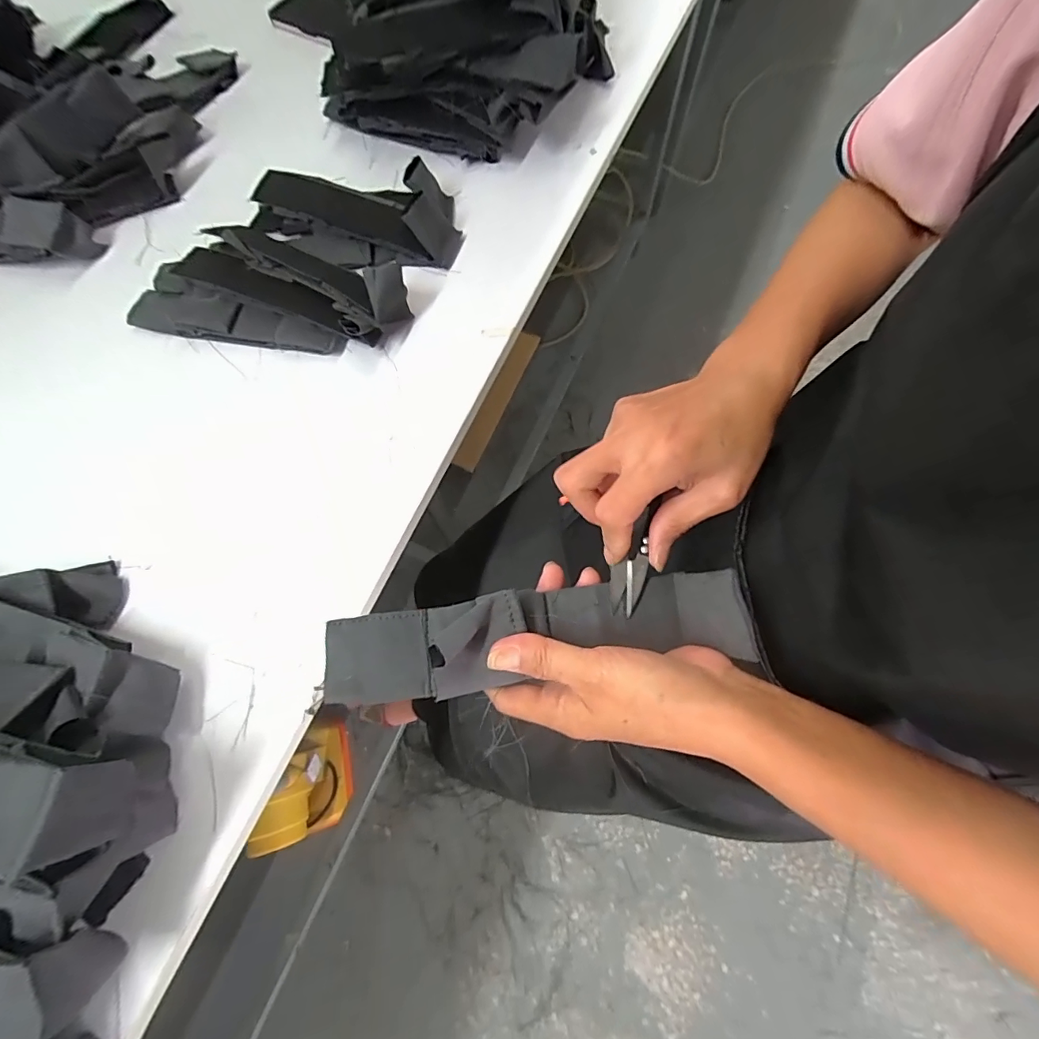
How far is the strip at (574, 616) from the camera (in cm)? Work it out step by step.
Edge pixels: (324, 656), (753, 622)
True span ≈ 21.9 cm
Span in the image = √((753 − 324)² + (656 − 622)²) = 430 px
Focal length ≈ 470 px
Depth = focal length × true span / span in the image = 470 × 21.9 / 430 = 23.9 cm
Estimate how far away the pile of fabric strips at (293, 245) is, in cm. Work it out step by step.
Edge pixels: (155, 276), (460, 249)
True span ≈ 27.9 cm
Span in the image = √((460 − 155)² + (276 − 249)²) = 306 px
Depth = focal length × true span / span in the image = 470 × 27.9 / 306 = 42.9 cm
